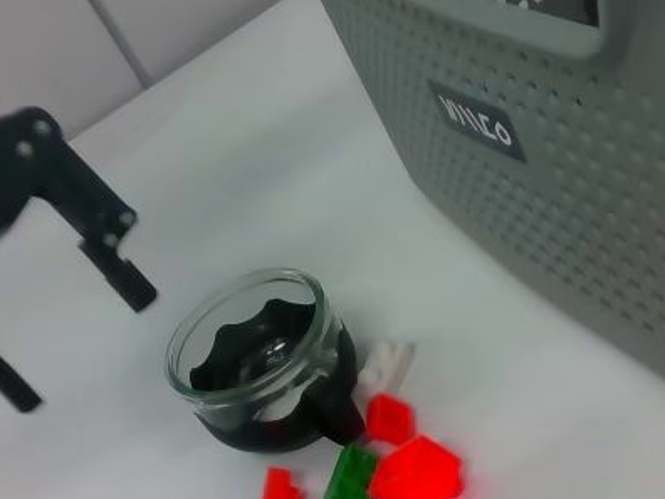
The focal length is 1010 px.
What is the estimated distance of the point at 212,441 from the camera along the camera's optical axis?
1.496 ft

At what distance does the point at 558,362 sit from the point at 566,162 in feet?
0.368

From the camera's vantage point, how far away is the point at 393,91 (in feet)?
1.410

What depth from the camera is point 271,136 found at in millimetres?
645

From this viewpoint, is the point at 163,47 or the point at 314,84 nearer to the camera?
the point at 314,84

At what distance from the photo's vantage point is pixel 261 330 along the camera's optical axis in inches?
17.92

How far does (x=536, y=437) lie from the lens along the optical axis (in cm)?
37.9

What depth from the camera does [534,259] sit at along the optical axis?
394 millimetres

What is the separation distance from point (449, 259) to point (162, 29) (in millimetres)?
401

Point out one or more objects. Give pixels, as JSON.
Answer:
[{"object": "teacup", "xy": [259, 363]}]

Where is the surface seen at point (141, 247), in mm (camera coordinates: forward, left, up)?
(614, 116, 1)

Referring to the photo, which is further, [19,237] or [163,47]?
[163,47]

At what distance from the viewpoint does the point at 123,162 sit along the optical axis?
2.343 feet

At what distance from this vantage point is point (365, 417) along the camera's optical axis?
1.370 feet

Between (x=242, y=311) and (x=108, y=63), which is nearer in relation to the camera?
(x=242, y=311)

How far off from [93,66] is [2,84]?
68 millimetres

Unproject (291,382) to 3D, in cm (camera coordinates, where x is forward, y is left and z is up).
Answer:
(40.1, 1.6, -5.3)
